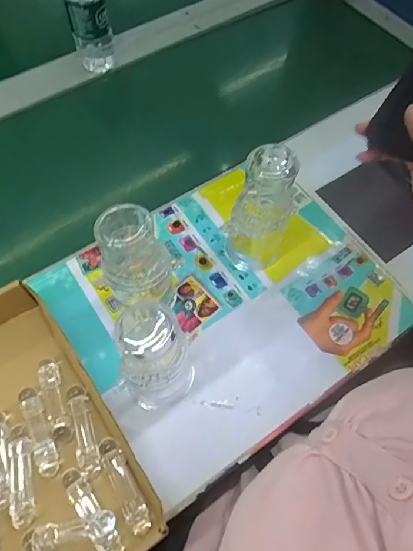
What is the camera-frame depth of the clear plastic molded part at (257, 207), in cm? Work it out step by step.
Edge pixels: (283, 144), (242, 271)
True span parallel to the image plane ≈ 15.6 cm
Span in pixels = √((283 - 242)² + (271 - 144)²) = 133 px
Focal length ≈ 420 px
Distance = focal length × true span / span in pixels = 420 × 15.6 / 133 = 49.3 cm
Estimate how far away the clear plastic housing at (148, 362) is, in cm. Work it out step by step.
Edge pixels: (140, 302), (166, 406)
True span parallel to the image plane ≈ 10.6 cm
Span in pixels = √((166 - 140)² + (406 - 302)²) = 107 px
Distance = focal length × true span / span in pixels = 420 × 10.6 / 107 = 41.6 cm
